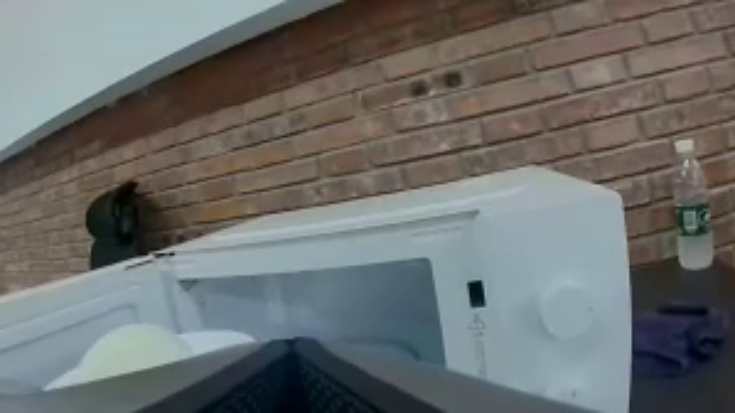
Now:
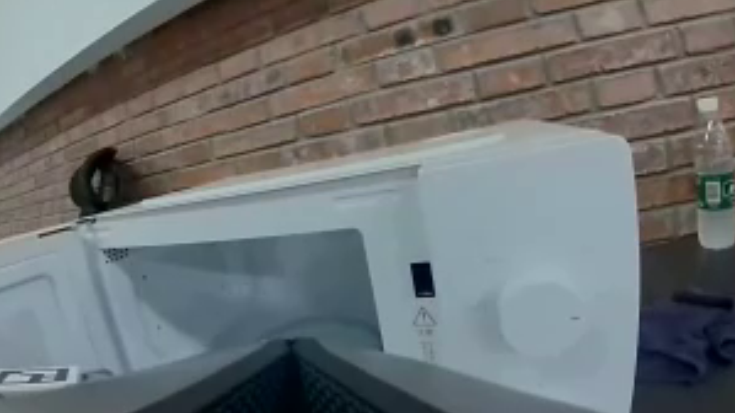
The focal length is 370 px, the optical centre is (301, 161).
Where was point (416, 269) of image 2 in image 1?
[471, 286]
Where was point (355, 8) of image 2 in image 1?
[374, 60]
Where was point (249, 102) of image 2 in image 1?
[272, 142]
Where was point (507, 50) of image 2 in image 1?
[509, 101]
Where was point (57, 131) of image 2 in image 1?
[71, 162]
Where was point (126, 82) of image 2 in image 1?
[147, 118]
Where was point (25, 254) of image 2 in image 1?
[111, 286]
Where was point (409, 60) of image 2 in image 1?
[423, 108]
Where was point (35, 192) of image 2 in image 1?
[43, 221]
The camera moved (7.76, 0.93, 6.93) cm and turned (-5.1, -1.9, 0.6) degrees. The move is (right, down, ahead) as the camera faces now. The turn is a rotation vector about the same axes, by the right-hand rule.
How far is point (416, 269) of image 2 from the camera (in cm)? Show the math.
Same point in image 1: (471, 286)
Lens distortion: too large to triangulate
Estimated depth ≈ 20.8 cm
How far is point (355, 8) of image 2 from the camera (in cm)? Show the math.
Same point in image 1: (374, 60)
Lens distortion: small
Corrected for the turn = (374, 60) rotated by (5.1, 1.9, -0.6) degrees = (388, 22)
Disparity in x = 388 - 355 = 33 px
Pixels from centre = 388 - 301 = 87 px
Depth = (focal length · move right - pixels from centre · move ahead) / disparity = (370 · 7.76 - 87 · 6.93) / 33 = (2871.2 - 602.91) / 33 = 2268.29 / 33 = 68.7 cm
